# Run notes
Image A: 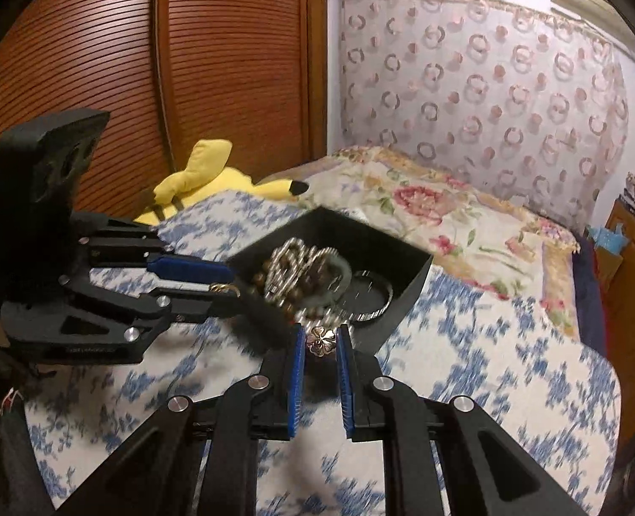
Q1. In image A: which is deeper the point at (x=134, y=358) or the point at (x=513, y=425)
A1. the point at (x=513, y=425)

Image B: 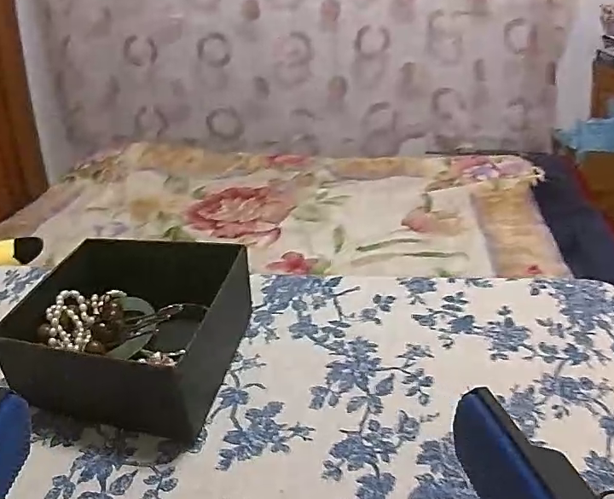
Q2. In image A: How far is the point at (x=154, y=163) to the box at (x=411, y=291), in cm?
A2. 91.2 centimetres

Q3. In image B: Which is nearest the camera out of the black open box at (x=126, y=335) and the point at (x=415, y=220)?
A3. the black open box at (x=126, y=335)

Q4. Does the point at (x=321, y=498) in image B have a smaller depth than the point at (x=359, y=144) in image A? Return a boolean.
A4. true

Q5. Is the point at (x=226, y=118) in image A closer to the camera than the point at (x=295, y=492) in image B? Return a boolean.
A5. false

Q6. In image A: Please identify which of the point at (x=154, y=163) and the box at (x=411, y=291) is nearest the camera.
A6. the box at (x=411, y=291)

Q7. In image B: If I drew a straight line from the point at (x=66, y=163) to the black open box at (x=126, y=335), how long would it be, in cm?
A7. 227.8 centimetres

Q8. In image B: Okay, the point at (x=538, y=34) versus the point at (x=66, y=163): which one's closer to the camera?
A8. the point at (x=538, y=34)

